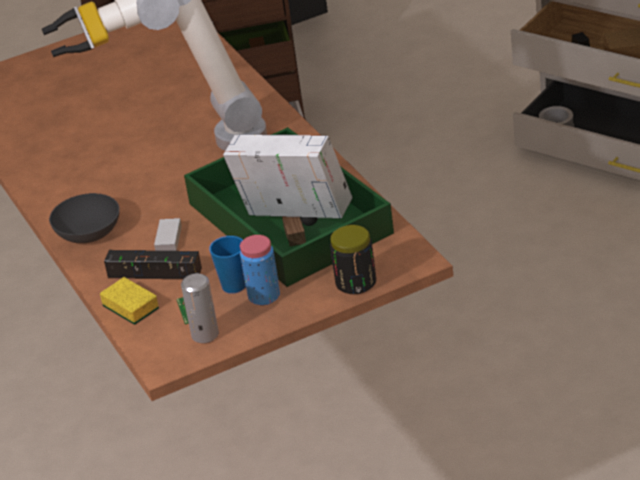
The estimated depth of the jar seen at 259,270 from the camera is 365 cm.
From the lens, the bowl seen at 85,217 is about 400 cm away.
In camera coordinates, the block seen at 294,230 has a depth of 383 cm.
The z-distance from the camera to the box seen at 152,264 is 379 cm.
